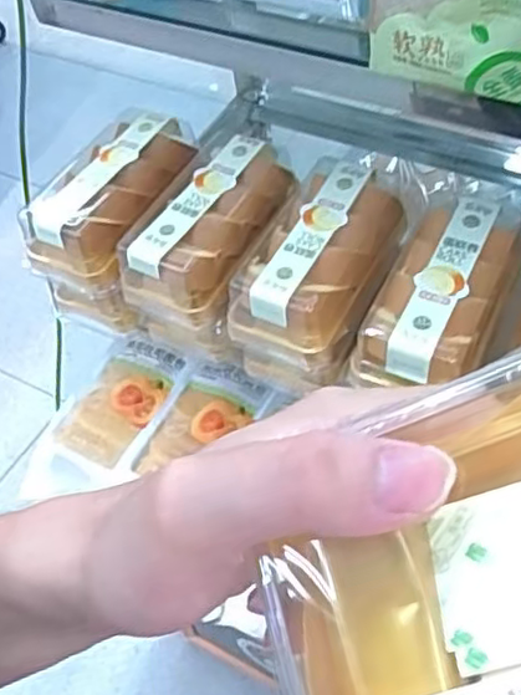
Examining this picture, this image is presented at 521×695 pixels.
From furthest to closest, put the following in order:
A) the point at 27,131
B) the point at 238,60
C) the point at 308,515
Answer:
the point at 27,131, the point at 238,60, the point at 308,515

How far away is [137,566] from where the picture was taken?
0.627 feet

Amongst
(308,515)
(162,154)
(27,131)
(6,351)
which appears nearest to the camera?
(308,515)

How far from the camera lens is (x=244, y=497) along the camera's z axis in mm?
167

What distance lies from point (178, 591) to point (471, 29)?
0.426 metres

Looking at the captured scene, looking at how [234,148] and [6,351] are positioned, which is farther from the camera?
[6,351]

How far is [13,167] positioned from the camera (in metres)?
2.548

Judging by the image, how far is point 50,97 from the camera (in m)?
0.826

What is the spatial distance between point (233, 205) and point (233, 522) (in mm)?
588

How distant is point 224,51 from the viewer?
0.621m

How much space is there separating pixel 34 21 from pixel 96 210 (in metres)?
0.175

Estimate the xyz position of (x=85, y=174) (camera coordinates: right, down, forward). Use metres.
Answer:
(-0.174, -0.172, 0.774)

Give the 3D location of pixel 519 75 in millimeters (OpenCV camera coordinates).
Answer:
(166, -175, 491)

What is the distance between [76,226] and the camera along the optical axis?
0.726 metres

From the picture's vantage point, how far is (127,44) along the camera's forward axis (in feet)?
2.195

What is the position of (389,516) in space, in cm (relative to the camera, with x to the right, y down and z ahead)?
(2.8, 3.6, 16.6)

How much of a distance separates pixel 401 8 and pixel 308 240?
0.754 ft

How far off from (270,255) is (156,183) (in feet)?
0.529

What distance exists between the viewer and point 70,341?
2.838 ft

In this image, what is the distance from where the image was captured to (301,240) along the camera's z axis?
690 millimetres

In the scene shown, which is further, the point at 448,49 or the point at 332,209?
the point at 332,209

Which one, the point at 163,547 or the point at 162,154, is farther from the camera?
the point at 162,154

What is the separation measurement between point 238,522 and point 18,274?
2.164m
